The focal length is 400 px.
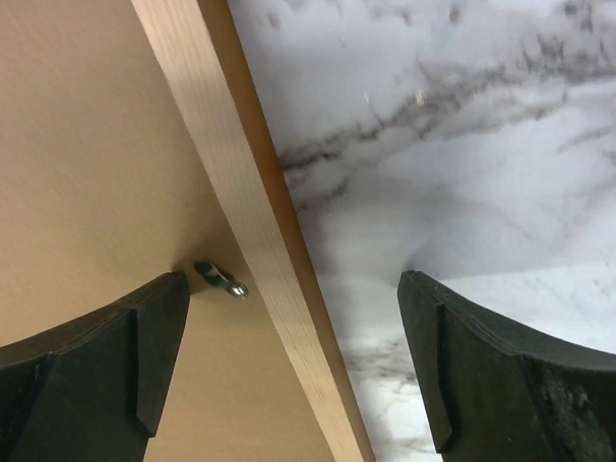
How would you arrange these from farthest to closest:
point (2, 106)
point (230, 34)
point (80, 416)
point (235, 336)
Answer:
point (235, 336), point (2, 106), point (230, 34), point (80, 416)

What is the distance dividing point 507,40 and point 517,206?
0.053m

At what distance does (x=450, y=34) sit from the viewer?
102 millimetres

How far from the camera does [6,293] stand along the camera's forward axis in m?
0.182

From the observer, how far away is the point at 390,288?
15.8cm

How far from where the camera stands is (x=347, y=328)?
0.571 ft

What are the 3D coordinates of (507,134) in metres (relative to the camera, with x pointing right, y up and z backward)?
(0.059, 0.029, -0.117)

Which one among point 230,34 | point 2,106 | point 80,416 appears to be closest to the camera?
point 80,416

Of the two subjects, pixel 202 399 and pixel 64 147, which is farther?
pixel 202 399

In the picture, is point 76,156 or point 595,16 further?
point 76,156

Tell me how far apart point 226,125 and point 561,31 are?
9.0 centimetres

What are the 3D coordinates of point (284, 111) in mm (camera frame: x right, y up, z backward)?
(-7, 36, -119)

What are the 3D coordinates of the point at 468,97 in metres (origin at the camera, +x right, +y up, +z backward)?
(0.045, 0.038, -0.112)

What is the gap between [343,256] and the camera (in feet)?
0.493

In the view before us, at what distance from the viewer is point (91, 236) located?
155 mm

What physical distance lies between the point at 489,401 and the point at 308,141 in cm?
8.5

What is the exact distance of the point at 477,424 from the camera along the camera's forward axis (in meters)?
0.084

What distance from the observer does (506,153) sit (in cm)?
12.1

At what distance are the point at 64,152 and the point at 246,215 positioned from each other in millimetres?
69

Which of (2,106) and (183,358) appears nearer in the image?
(2,106)

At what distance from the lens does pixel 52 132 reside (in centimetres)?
13.1

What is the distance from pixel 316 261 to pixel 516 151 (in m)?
0.078

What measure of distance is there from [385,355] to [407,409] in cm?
4.7
